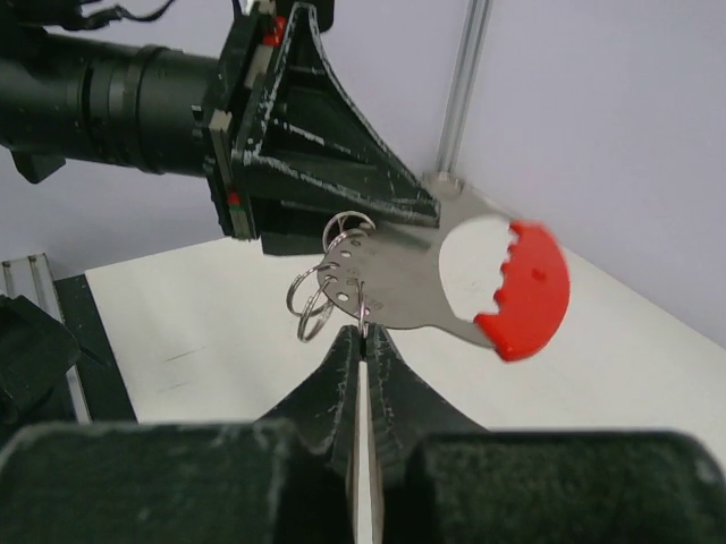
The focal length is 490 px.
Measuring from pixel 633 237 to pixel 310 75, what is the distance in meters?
0.673

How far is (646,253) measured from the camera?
0.721 metres

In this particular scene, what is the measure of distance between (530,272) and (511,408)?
0.382 metres

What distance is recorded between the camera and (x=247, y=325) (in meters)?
0.603

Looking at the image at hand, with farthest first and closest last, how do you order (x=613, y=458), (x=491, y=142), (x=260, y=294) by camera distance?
(x=491, y=142), (x=260, y=294), (x=613, y=458)

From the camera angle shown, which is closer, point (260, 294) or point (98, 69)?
point (98, 69)

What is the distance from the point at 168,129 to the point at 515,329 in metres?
0.165

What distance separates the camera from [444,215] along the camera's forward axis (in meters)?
0.215

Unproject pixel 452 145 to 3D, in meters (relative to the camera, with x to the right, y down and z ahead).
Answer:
(0.177, -0.250, 0.969)

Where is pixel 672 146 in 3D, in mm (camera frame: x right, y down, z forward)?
(417, -169, 651)

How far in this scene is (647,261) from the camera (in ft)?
2.369

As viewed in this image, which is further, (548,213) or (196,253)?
(548,213)

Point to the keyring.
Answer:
(362, 302)

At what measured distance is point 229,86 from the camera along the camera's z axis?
0.192m

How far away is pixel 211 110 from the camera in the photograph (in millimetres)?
187

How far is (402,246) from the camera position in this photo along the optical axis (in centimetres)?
20.7

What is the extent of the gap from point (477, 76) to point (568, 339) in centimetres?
51.3

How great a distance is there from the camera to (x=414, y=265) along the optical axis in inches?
8.04
